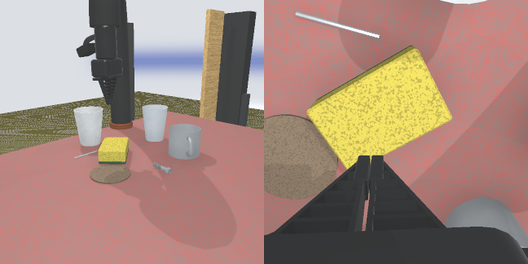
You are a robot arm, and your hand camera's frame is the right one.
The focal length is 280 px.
the sponge located at (x=381, y=108) camera range (cm):
24.5
the coaster located at (x=288, y=157) distance from lens (cm):
29.6
farther from lens, the surface at (x=287, y=140) or the surface at (x=400, y=74):
surface at (x=287, y=140)
the surface at (x=523, y=12) depth from viewpoint (cm):
25.6
